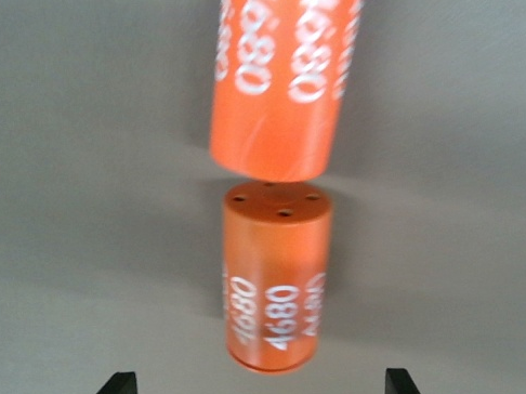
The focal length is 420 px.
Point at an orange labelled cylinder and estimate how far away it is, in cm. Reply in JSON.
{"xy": [290, 8], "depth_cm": 12.3}
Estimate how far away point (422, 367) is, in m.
0.246
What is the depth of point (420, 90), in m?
0.173
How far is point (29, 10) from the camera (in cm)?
16.2
